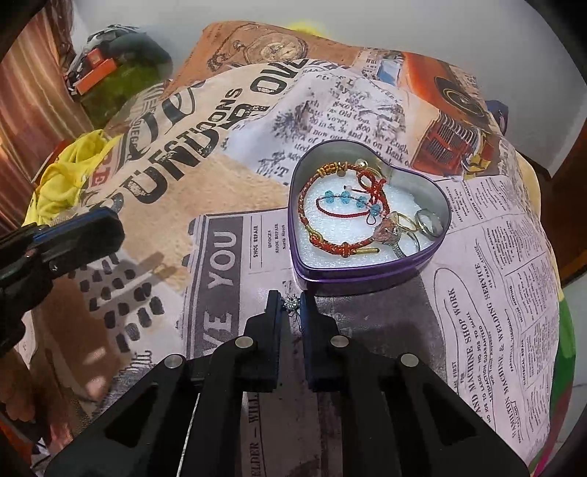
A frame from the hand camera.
- Which sits in front relative to the camera, the purple heart-shaped tin at (367, 279) or the newspaper-print cloth at (227, 184)?
= purple heart-shaped tin
- What's the distance from my viewpoint to the spot at (450, 145)? (in cm) Number only.
= 16.9
- Guess how far the spot at (323, 126) is from the lens. (in cm) Number only.
= 18.1
- Estimate depth: the spot at (229, 191). (in cm) Number only.
= 16.5
